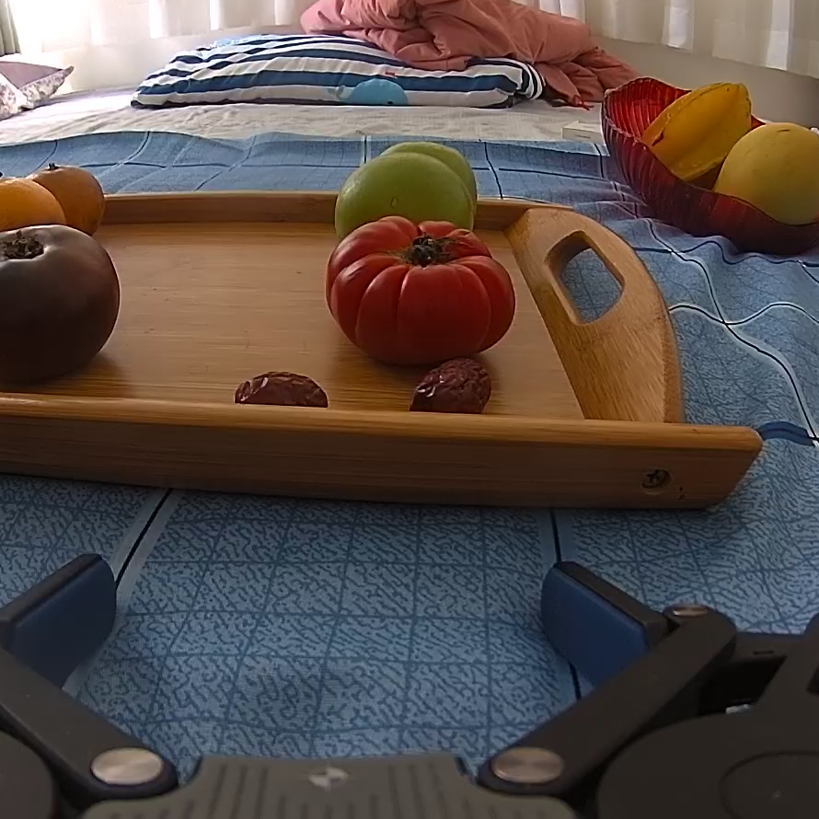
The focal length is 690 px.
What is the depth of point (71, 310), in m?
0.220
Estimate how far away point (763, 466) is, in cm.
18.1
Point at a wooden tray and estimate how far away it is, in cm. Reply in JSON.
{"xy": [218, 272], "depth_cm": 32.6}
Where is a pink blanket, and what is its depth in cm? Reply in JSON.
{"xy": [428, 23], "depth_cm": 103.0}
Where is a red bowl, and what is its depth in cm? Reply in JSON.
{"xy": [632, 106], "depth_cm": 50.6}
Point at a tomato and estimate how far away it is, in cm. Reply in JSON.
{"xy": [412, 293], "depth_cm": 21.7}
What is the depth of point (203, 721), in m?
0.123
